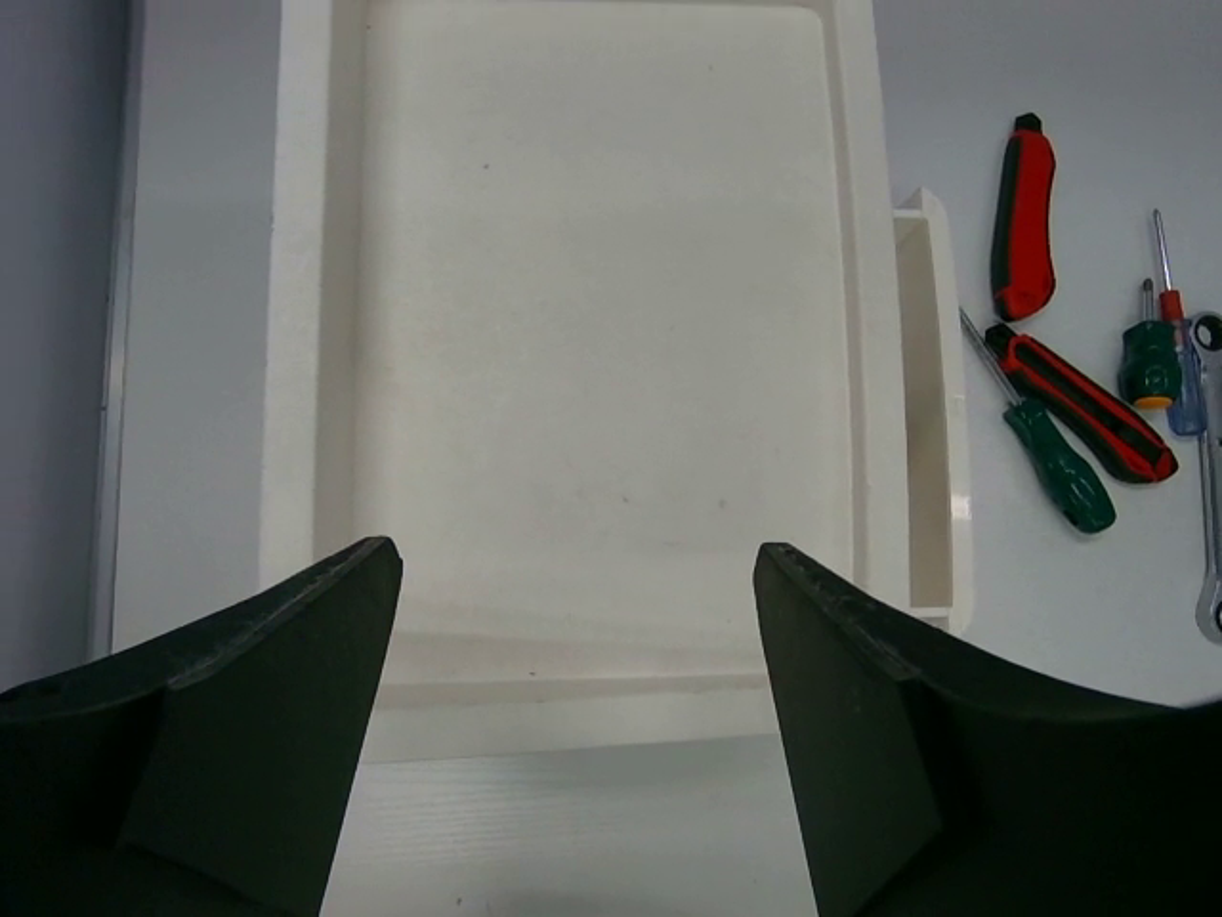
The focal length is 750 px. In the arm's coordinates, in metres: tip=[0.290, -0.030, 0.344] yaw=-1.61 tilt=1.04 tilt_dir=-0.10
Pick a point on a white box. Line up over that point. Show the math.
White box: pixel (594, 287)
Where the gripper would land: (557, 566)
Gap right in the image: about 0.010 m
Gap up in the image: about 0.091 m
Image right, in the arm's axes = (cos(yaw), sin(yaw)) = (cos(-1.61), sin(-1.61)) = (-0.039, -0.999)
Image up, in the arm's axes = (-sin(yaw), cos(yaw)) = (0.999, -0.039)
Move = gap right * image right + gap up * image up = 0.010 * (-0.039, -0.999) + 0.091 * (0.999, -0.039) = (0.091, -0.014) m
Target = tip + move = (0.290, -0.030) + (0.091, -0.014) = (0.381, -0.044) m
Distance to move = sqrt(0.091^2 + (-0.014)^2) = 0.092 m
Already lined up (within 0.02 m)? 0.092 >= 0.02, so no
